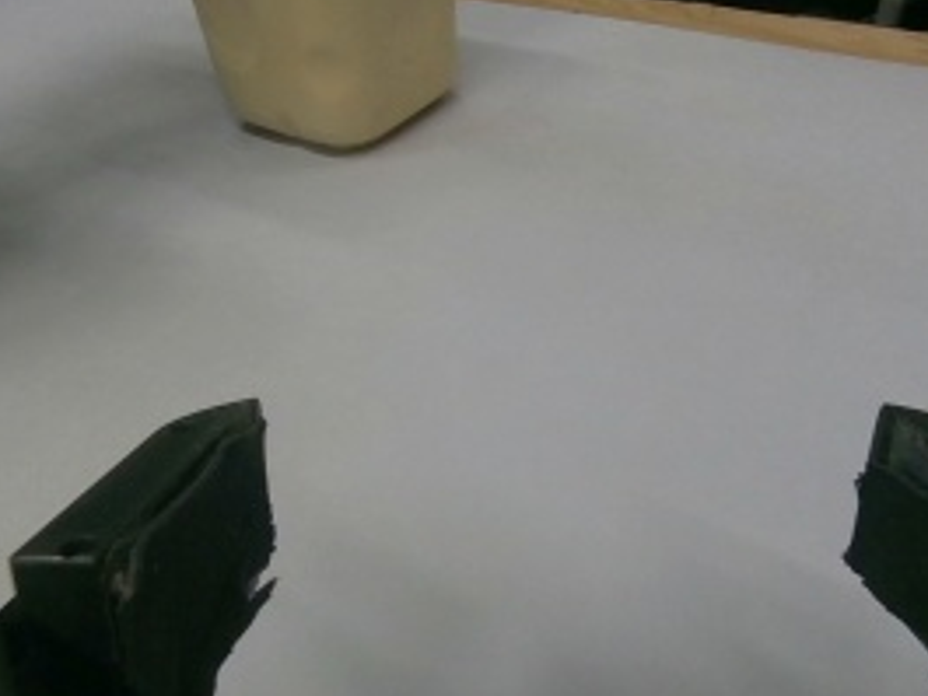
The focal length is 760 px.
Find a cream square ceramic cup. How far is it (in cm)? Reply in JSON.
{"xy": [334, 54], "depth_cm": 27.5}
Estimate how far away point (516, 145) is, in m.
0.31
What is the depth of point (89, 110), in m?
0.36
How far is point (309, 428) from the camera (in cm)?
20.3
